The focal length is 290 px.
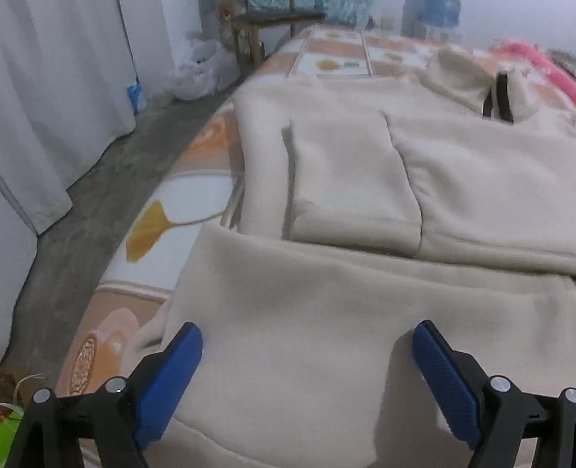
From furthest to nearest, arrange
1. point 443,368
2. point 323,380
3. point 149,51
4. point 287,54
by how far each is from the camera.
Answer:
point 149,51, point 287,54, point 323,380, point 443,368

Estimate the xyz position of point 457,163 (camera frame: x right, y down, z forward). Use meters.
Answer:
(0.109, -0.047, 0.163)

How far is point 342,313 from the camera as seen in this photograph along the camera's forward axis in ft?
0.381

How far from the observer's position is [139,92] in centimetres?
136.9

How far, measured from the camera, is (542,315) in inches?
4.06

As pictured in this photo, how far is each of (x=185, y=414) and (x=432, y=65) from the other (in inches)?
14.34

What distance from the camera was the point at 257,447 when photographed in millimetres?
86

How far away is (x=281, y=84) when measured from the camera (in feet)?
0.773

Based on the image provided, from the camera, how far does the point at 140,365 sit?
77mm

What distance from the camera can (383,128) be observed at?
187 mm

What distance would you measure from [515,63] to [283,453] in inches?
29.71

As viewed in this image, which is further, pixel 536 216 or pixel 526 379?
pixel 536 216

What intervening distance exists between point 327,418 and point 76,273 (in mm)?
954

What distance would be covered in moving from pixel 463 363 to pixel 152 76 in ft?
6.052

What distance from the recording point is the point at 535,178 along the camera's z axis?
0.532ft

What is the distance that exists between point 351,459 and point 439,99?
298 mm

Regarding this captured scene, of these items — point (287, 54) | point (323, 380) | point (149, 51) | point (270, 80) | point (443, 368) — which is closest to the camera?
point (443, 368)

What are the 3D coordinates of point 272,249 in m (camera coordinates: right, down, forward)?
(-0.006, 0.006, 0.121)

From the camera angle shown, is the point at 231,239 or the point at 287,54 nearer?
the point at 231,239

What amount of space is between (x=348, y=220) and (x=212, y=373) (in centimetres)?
9.0

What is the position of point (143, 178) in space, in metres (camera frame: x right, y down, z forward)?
(-0.552, -0.213, 1.005)

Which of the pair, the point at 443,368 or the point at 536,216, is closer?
the point at 443,368

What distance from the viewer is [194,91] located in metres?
1.365
